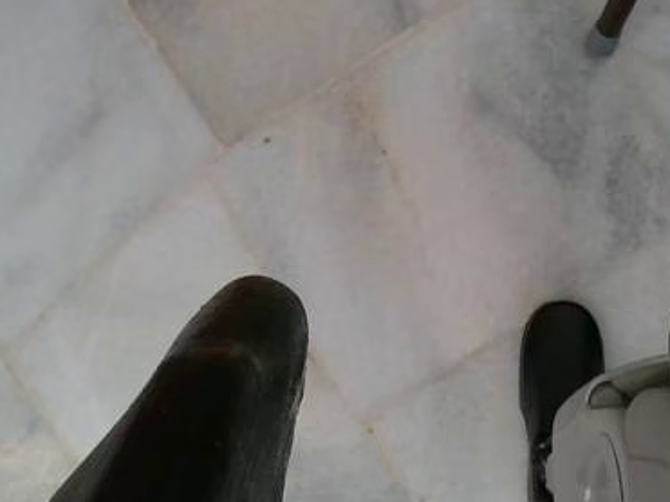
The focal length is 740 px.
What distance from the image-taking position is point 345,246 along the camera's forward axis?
65.5 centimetres

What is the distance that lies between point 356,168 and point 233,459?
23.43 inches

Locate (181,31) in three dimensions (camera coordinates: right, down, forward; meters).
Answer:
(-0.137, -0.198, 0.691)

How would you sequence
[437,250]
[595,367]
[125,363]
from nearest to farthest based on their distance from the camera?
[595,367] → [437,250] → [125,363]

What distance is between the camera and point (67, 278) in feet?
2.341

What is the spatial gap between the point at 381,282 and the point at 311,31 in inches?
9.15

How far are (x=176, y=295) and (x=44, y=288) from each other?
12.8 centimetres

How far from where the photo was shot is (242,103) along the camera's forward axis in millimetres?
678

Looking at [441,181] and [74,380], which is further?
[74,380]

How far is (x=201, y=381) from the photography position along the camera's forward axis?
0.244ft

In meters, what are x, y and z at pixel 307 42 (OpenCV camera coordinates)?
(-0.023, -0.186, 0.666)

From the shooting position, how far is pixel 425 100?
64.3 cm

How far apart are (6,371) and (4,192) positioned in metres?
0.168

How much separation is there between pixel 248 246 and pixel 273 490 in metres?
0.597

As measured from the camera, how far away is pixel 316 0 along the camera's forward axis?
66.5 cm

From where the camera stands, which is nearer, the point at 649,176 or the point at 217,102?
the point at 649,176

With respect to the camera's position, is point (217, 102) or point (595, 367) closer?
point (595, 367)

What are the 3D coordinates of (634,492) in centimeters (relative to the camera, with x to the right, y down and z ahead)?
(10.3, 8.3, 23.7)

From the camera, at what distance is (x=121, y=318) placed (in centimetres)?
70.0

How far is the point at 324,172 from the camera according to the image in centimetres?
66.1

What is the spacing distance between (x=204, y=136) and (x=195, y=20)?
0.344ft

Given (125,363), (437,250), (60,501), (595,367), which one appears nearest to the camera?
(60,501)

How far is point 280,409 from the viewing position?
0.084 meters
